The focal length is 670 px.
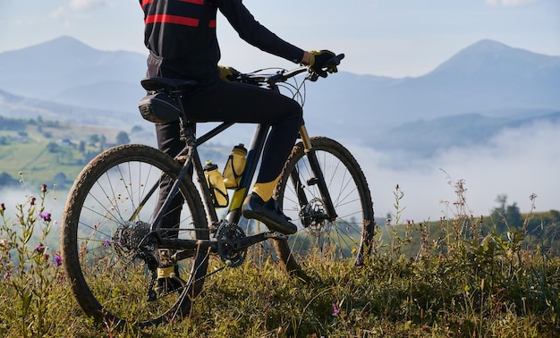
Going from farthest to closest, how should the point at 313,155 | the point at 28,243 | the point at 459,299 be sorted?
1. the point at 313,155
2. the point at 459,299
3. the point at 28,243

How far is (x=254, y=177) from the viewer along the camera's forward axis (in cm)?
478

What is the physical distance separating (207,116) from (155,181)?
0.53m

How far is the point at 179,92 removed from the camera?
4078 mm

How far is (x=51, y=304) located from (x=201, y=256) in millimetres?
1194

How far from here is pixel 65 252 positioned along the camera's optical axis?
359cm

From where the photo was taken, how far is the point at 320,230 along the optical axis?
550cm

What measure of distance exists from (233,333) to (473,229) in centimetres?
242

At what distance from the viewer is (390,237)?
5719mm

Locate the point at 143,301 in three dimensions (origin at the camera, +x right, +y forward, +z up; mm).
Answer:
(-820, 4023, -798)

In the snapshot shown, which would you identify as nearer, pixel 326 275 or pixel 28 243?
pixel 28 243

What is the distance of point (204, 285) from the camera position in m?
4.66

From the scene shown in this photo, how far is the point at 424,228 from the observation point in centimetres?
557

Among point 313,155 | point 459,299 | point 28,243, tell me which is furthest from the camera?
point 313,155

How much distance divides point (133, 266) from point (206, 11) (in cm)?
162

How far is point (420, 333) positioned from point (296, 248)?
6.08 ft

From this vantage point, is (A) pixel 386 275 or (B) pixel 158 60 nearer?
(B) pixel 158 60

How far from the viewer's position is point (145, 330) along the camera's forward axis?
12.7ft

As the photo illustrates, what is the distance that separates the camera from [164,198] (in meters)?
4.27

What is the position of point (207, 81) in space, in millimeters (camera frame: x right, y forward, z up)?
(-453, 4215, 549)

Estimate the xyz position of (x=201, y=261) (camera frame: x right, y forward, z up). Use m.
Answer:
(-0.51, 4.39, -0.61)

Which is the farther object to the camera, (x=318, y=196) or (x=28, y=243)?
(x=318, y=196)

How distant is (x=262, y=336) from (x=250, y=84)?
1.77 metres
